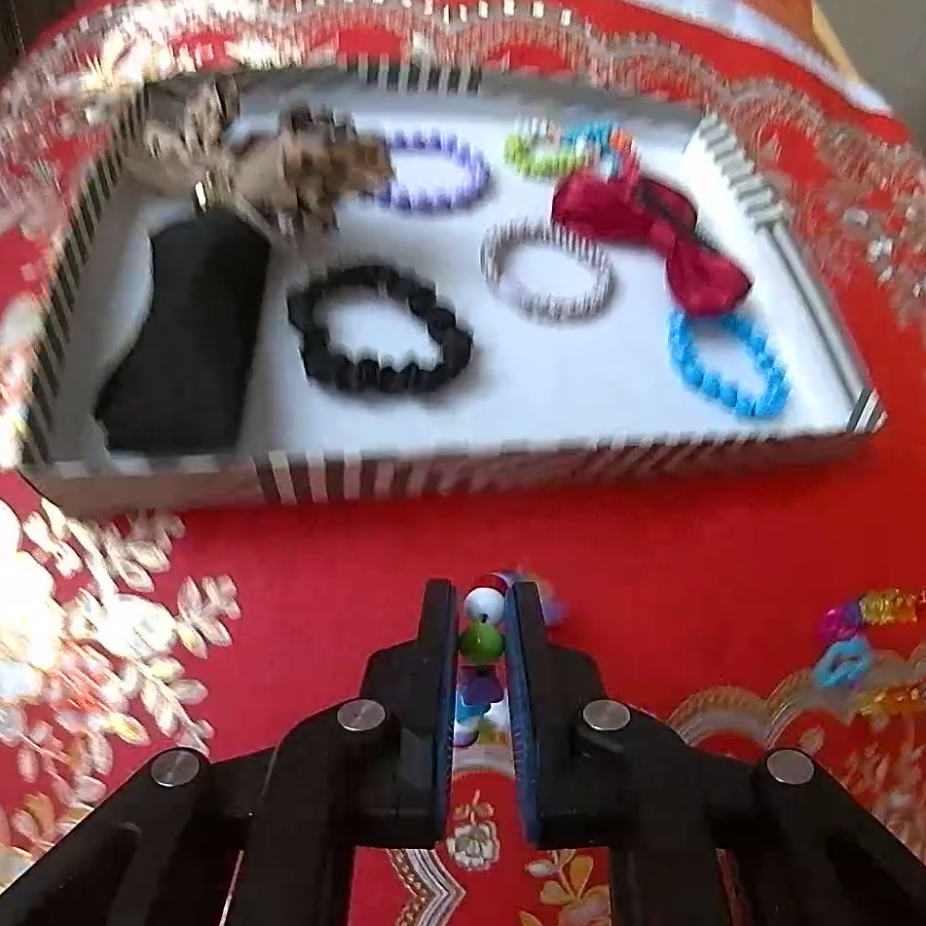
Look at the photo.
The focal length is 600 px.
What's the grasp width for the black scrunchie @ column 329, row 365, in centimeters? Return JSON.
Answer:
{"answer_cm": 6.1}
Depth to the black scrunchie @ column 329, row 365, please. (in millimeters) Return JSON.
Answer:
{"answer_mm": 202}
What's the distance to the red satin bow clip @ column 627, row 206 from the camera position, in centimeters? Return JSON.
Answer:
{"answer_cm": 26.7}
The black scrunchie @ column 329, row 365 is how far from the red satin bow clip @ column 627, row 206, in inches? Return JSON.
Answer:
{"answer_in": 6.6}
